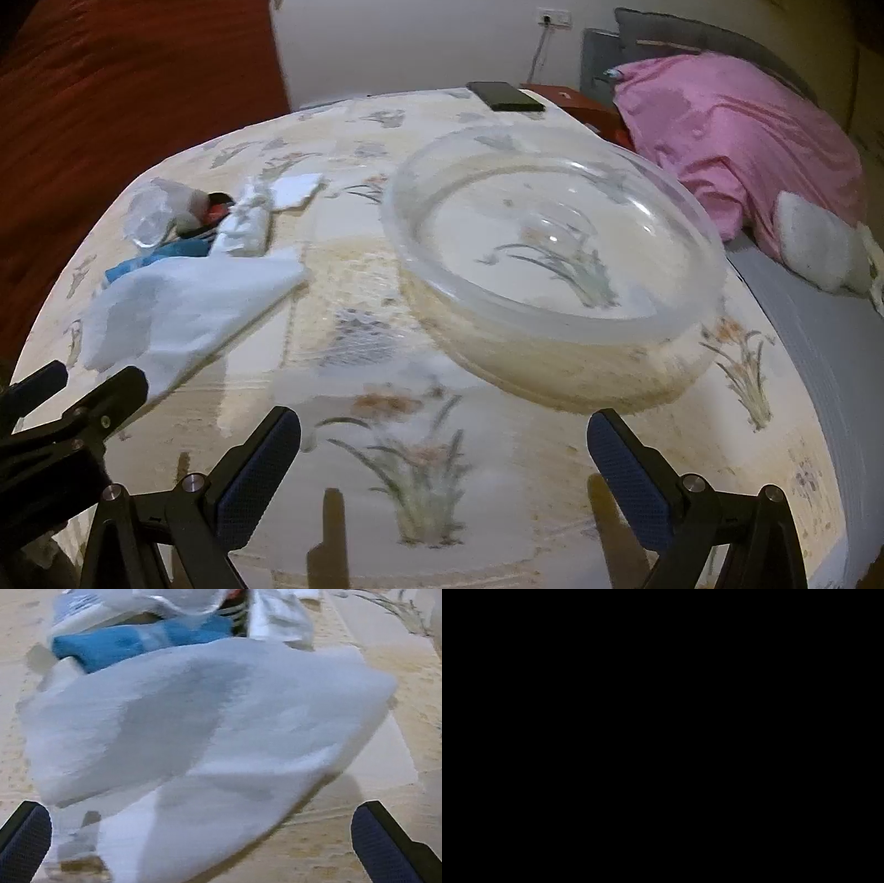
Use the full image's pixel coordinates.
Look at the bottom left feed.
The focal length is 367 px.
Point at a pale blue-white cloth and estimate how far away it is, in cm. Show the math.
Position in the image: (201, 720)
Opposite edges: (160, 650), (274, 827)
Size in the image = √((274 − 160)² + (827 − 650)²) = 211 px
Real size ≈ 9.1 cm
Depth = focal length × real size ÷ size in the image = 367 × 9.1 ÷ 211 = 15.8 cm
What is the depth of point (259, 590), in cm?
22.6
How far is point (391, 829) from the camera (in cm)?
8.5
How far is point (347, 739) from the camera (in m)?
0.168
